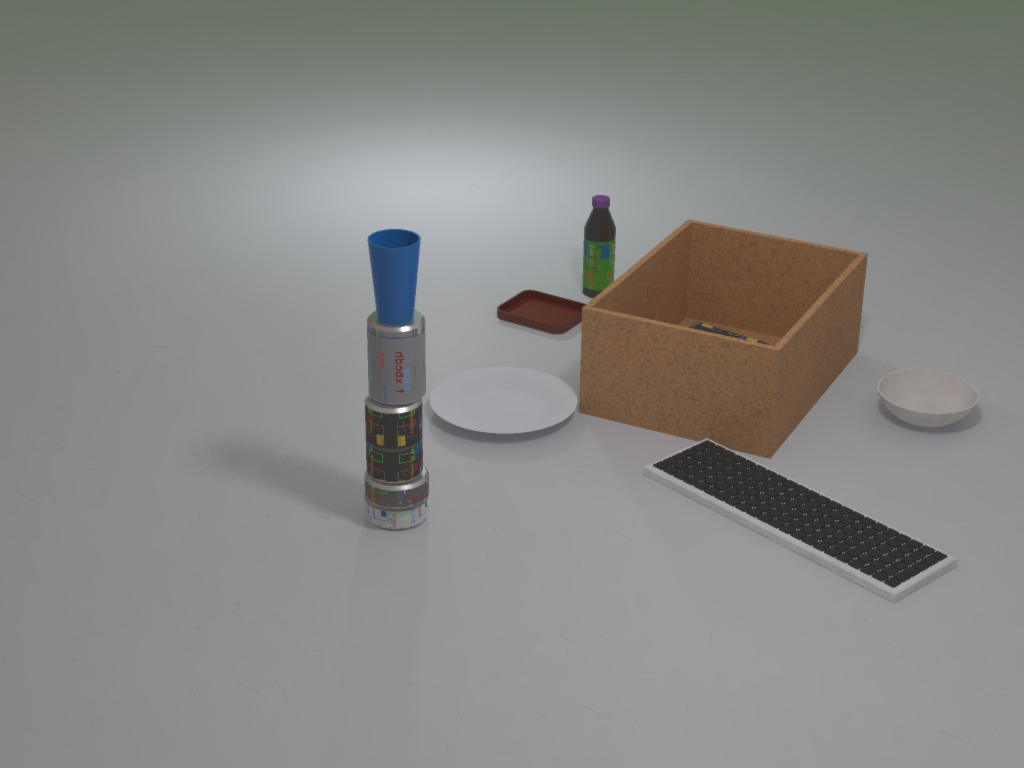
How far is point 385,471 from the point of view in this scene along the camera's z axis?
2429 millimetres

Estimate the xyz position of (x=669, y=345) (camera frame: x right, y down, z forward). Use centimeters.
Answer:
(22.4, -5.5, 266.3)

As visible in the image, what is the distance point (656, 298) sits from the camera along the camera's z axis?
294.3cm

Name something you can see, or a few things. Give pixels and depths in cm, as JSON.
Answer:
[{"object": "bowl", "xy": [927, 396], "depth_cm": 282.0}, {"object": "bottle", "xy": [598, 248], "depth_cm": 311.8}]

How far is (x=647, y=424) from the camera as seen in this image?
8.968 feet

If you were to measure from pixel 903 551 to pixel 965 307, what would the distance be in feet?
2.796

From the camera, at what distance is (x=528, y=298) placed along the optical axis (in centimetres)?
314.8

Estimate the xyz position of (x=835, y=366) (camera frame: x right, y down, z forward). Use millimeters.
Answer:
(496, -27, 2875)

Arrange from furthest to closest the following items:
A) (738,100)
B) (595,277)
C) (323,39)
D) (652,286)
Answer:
(323,39)
(738,100)
(595,277)
(652,286)

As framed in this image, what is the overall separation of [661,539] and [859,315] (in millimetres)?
670

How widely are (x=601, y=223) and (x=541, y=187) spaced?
21.60 inches

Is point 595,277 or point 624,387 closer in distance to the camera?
point 624,387

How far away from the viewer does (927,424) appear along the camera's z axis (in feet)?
8.936

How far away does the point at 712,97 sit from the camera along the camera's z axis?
415.5cm

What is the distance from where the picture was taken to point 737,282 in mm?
3018

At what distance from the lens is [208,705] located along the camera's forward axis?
2123mm

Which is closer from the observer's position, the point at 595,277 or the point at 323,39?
the point at 595,277

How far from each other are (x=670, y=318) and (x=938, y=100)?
142.7 cm
